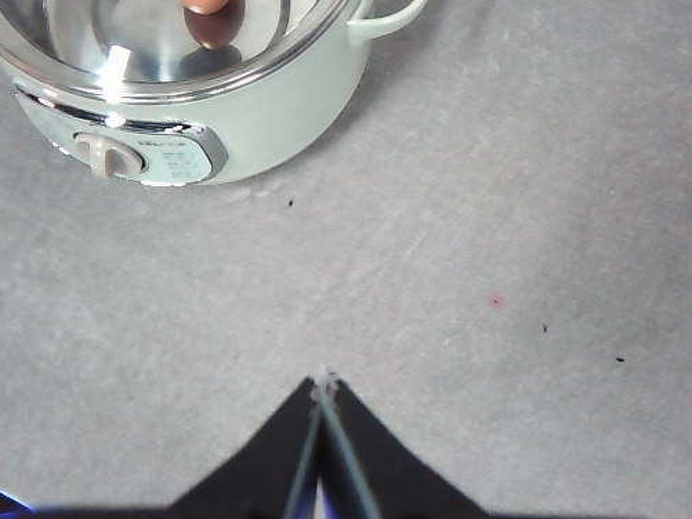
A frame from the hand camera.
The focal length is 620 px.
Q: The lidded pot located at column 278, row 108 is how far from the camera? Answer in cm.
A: 34.8 cm.
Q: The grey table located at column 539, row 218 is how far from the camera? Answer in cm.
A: 44.1 cm.
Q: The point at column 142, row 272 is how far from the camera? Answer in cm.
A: 42.4 cm.
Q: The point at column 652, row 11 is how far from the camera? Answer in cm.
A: 47.9 cm.
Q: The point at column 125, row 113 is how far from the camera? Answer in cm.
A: 32.1 cm.
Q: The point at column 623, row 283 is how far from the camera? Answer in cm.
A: 43.2 cm.
